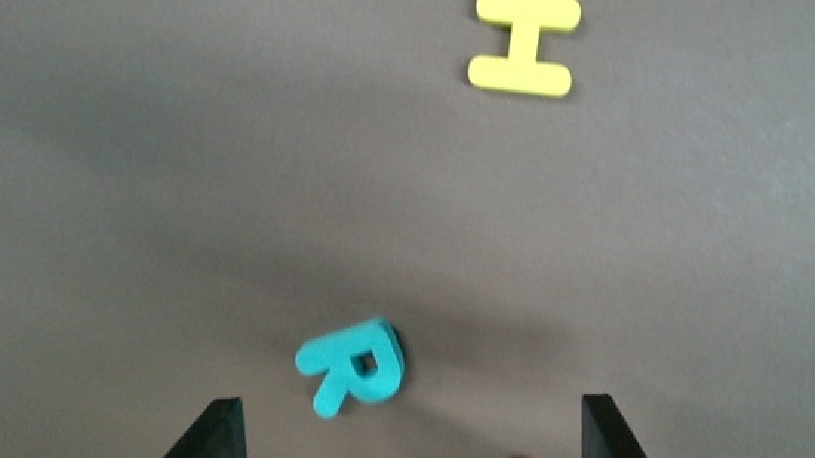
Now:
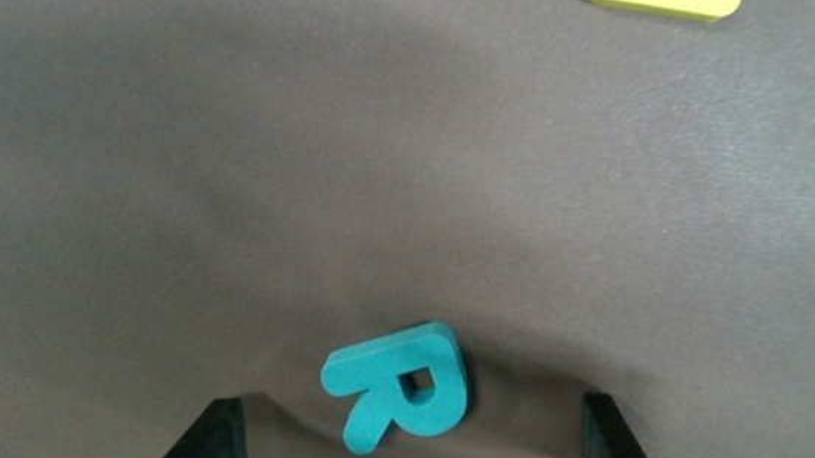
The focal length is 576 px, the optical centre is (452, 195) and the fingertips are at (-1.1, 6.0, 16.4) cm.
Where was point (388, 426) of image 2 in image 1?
[345, 396]
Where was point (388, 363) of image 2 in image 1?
[344, 349]
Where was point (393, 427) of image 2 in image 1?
[349, 397]
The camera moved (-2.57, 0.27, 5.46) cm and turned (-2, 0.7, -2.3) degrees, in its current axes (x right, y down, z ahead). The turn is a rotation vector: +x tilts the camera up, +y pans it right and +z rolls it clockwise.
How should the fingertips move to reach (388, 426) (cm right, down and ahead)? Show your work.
Match in image 1: (345, 396)
Lens distortion: small
Corrected for the turn = (345, 396) rotated by (2, -0.7, 2.3) degrees = (331, 370)
Shift in x = 331 − 388 = -57 px
Pixels from centre = 331 − 452 = -121 px
Depth = (focal length × move right − pixels from centre × move ahead) ÷ shift = (576 × (-2.57) − (-121) × 5.46) ÷ (-57) = (-1480.32 − (-660.66)) ÷ (-57) = -819.66 ÷ (-57) = 14.4 cm
Right of the camera = (x − centre x) × depth ÷ focal length = (388 − 452) × 14.4 ÷ 576 = -1.6 cm
Down from the camera = (y − centre y) × depth ÷ focal length = (426 − 195) × 14.4 ÷ 576 = 5.8 cm
From the fingertips = (right, down, depth) − fingertips = (-1.6, 5.8, 14.4) − (-1.1, 6.0, 16.4) = (-0.5, -0.2, -2.0) cm
Would closing now pinch that exact spot? yes
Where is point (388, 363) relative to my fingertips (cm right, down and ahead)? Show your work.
Match in image 1: (344, 349)
Lens distortion: small
Corrected for the turn = (344, 349) rotated by (2, -0.7, 2.3) degrees = (332, 323)
Shift in x = 332 − 388 = -56 px
Pixels from centre = 332 − 452 = -120 px
Depth = (focal length × move right − pixels from centre × move ahead) ÷ shift = (576 × (-2.57) − (-120) × 5.46) ÷ (-56) = (-1480.32 − (-655.2)) ÷ (-56) = -825.12 ÷ (-56) = 14.7 cm
Right of the camera = (x − centre x) × depth ÷ focal length = (388 − 452) × 14.7 ÷ 576 = -1.6 cm
Down from the camera = (y − centre y) × depth ÷ focal length = (363 − 195) × 14.7 ÷ 576 = 4.3 cm
From the fingertips = (right, down, depth) − fingertips = (-1.6, 4.3, 14.7) − (-1.1, 6.0, 16.4) = (-0.5, -1.7, -1.7) cm
Would closing now pinch that exact spot? no
